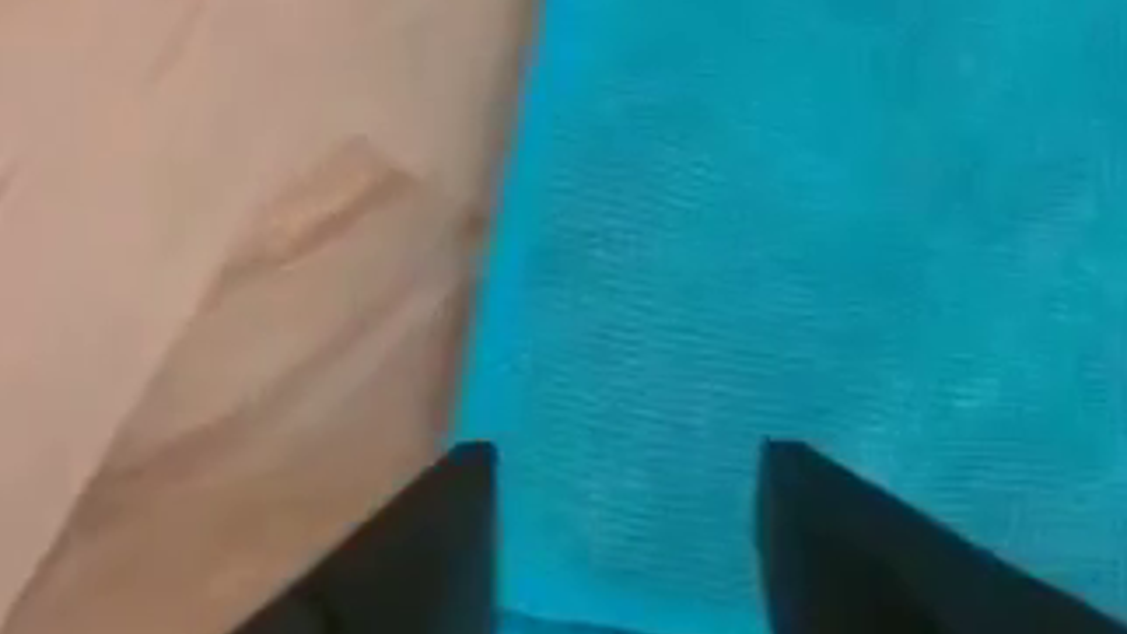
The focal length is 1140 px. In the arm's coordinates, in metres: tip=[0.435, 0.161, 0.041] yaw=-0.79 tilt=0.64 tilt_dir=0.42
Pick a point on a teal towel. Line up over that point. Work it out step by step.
Teal towel: pixel (960, 201)
Going straight down, the gripper lands at: (558, 500)
Gap right in the image ~ 0.063 m
Gap up in the image ~ 0.045 m
Image right, in the arm's axes = (cos(yaw), sin(yaw)) = (cos(-0.79), sin(-0.79)) = (0.704, -0.710)
Image up, in the arm's axes = (-sin(yaw), cos(yaw)) = (0.710, 0.704)
Move = gap right * image right + gap up * image up = 0.063 * (0.704, -0.710) + 0.045 * (0.710, 0.704) = (0.076, -0.013) m
Target = tip + move = (0.435, 0.161) + (0.076, -0.013) = (0.511, 0.148) m
Distance to move = sqrt(0.076**2 + (-0.013)**2) = 0.077 m
Already lined up (within 0.02 m)? 0.077 >= 0.02, so no
